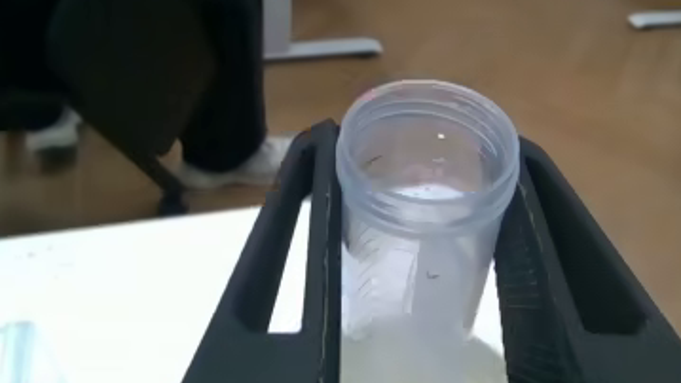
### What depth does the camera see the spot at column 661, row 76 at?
I'd estimate 1.757 m.

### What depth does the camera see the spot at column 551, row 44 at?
I'd estimate 1.823 m.

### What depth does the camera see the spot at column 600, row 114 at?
I'd estimate 1.597 m.

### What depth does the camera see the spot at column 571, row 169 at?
I'd estimate 1.435 m.

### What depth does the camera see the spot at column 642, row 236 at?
I'd estimate 1.304 m.

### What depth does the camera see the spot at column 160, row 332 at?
I'd estimate 0.260 m.

